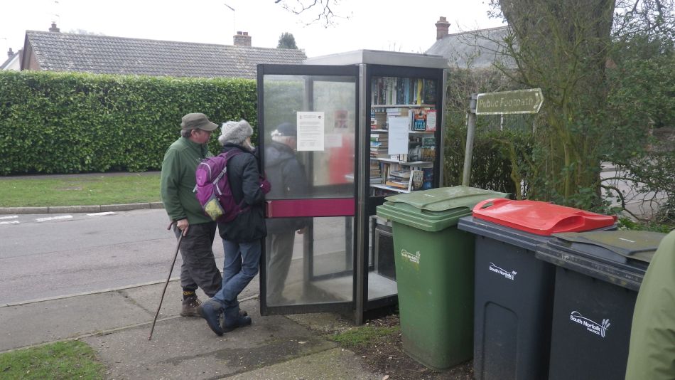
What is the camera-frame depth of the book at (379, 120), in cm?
469.7
